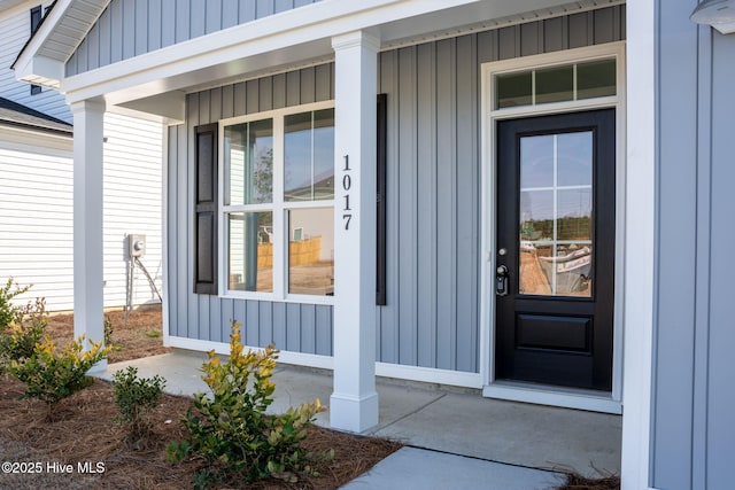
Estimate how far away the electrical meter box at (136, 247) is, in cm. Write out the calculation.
Edges: (136, 233), (136, 258)
True size ≈ 39.7 cm
Apparent size = 258 - 233 = 25 px
Focal length ≈ 580 px
Distance = focal length · true size / apparent size = 580 · 39.7 / 25 = 921.0 cm
